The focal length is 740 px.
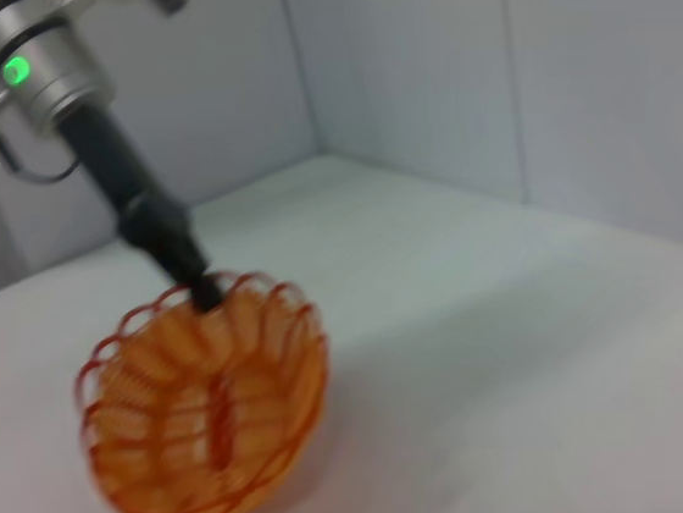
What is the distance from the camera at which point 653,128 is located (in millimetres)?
520

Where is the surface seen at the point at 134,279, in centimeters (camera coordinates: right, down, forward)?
(-20.9, 2.3, 75.0)

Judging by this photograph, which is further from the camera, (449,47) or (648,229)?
(449,47)

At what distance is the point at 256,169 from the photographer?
3.096 ft

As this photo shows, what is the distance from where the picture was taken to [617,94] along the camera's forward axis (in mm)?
534

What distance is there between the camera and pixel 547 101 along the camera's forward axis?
1.948 ft

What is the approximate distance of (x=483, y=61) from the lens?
63.9 cm

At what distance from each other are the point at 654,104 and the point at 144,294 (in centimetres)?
46.9

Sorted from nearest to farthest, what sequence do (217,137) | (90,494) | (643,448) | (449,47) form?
(643,448), (90,494), (449,47), (217,137)

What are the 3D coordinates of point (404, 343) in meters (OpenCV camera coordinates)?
(0.043, 0.060, 0.510)

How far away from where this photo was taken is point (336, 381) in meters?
0.489

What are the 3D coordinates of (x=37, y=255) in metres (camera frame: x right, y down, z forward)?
(-0.342, -0.001, 0.837)

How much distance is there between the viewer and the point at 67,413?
21.46 inches

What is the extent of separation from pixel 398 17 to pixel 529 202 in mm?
223

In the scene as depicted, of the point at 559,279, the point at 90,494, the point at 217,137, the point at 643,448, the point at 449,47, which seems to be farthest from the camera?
the point at 217,137

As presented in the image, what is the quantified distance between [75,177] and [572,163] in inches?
21.19

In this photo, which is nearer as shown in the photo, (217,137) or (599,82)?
(599,82)

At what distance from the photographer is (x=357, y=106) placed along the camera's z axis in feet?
2.801

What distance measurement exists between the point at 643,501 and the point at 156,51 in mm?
697

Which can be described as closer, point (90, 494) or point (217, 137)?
point (90, 494)

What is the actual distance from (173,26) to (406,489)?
0.634 meters

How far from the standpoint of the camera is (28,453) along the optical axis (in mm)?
511

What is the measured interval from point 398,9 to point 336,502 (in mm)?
494
